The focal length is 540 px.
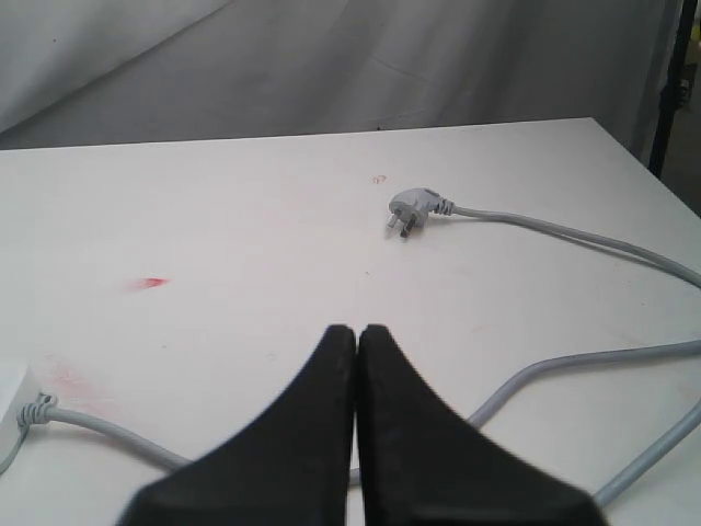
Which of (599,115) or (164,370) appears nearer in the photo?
(164,370)

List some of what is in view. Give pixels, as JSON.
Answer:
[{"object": "grey cord", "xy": [110, 431]}]

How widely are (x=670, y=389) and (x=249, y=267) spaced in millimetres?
308

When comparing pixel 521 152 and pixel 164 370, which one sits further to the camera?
pixel 521 152

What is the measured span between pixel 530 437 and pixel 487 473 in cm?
27.2

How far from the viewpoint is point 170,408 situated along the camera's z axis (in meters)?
0.33

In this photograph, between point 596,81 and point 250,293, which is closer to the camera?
point 250,293

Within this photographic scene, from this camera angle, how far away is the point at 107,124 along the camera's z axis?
92.5 cm

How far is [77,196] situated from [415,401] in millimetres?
566

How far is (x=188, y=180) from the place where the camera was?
585mm

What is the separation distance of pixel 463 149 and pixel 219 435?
1.389ft

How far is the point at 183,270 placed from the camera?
1.477 feet

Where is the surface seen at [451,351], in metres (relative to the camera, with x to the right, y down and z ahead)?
(0.068, 0.075, 0.361)

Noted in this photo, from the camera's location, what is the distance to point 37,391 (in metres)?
0.34

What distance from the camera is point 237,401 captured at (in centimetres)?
33.4

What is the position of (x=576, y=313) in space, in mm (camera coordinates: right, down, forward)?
(161, 53, 386)

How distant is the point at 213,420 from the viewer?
0.32 m

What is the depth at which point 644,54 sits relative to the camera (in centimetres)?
90.6
